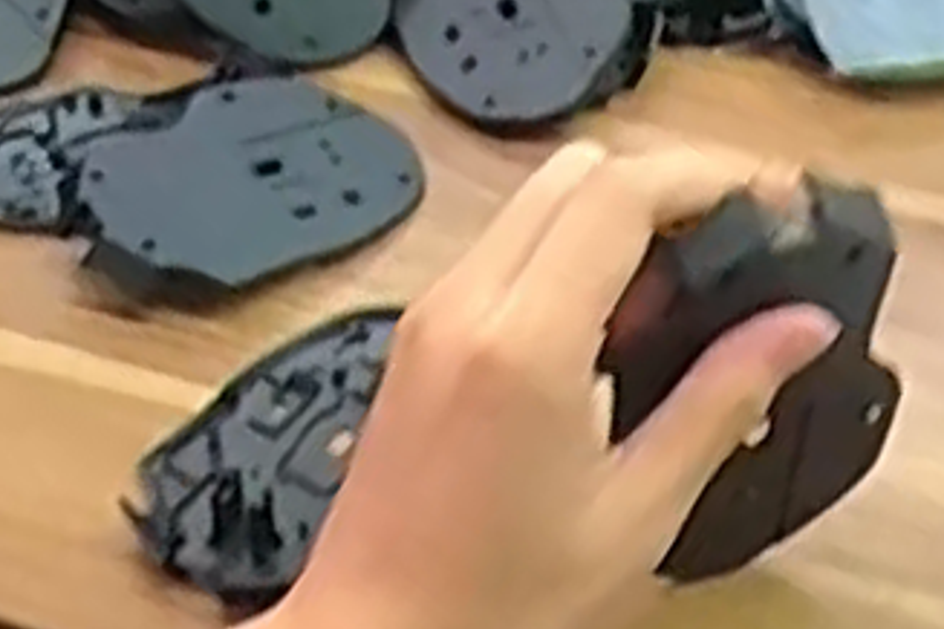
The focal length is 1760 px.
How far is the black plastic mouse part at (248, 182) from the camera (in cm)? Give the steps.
Endpoints: (94, 239), (400, 130)
Real size ≈ 10.1 cm
Apparent size = √((400 − 94)² + (239 − 130)²) = 325 px
Distance = focal length × real size / apparent size = 1760 × 10.1 / 325 = 54.7 cm
